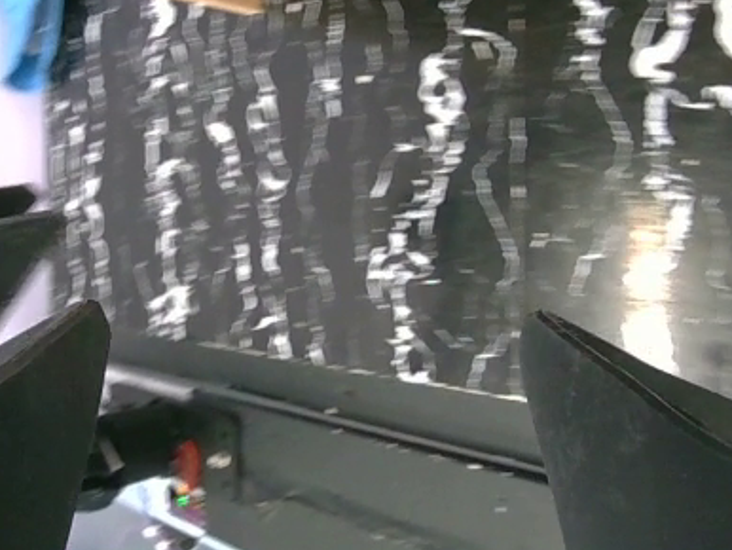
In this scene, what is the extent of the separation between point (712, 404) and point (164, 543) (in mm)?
656

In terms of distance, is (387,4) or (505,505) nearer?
(505,505)

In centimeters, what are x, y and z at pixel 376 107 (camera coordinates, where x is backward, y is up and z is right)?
(-48.3, 11.0, 0.6)

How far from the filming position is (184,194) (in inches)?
24.80

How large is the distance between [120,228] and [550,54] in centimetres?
46.0

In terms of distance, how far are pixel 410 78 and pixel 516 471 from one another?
243 millimetres

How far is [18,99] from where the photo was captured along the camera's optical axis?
82.8cm

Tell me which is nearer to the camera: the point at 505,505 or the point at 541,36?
the point at 541,36

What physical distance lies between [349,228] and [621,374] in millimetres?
403

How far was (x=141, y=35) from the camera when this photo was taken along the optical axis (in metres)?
0.661

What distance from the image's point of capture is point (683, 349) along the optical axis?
1.208ft

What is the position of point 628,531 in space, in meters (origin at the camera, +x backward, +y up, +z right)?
(-0.103, -0.034, 0.035)

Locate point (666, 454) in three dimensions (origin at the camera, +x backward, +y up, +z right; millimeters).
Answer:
(-91, -21, 35)

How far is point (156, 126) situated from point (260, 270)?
0.188 m

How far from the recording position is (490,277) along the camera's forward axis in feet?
1.432

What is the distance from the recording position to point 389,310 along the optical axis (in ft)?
1.601

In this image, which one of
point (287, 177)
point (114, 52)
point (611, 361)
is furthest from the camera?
point (114, 52)

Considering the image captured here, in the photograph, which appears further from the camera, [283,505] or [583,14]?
[283,505]

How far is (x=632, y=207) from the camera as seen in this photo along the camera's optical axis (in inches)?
14.91

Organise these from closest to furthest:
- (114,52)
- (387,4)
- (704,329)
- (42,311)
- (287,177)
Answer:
(704,329) < (387,4) < (287,177) < (114,52) < (42,311)

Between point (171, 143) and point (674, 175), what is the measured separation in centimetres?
42.6

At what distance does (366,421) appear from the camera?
52.1 centimetres

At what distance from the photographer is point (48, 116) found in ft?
2.602
